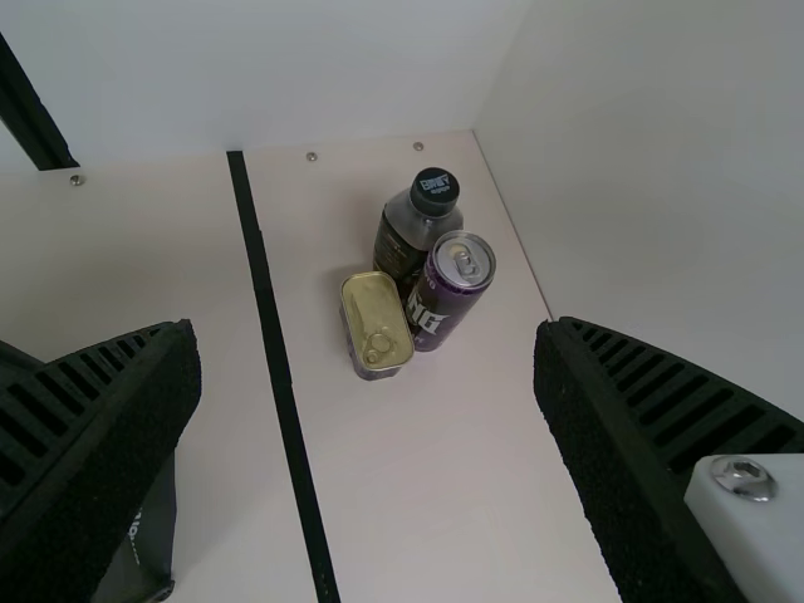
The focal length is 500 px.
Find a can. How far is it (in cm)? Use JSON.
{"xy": [461, 264], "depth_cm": 40.1}
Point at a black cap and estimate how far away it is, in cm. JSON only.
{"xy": [434, 191], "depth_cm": 40.9}
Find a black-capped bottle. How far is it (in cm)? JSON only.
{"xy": [422, 212], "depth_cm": 42.0}
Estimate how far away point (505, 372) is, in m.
0.53
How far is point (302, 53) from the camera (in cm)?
49.1
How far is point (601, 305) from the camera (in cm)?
49.8
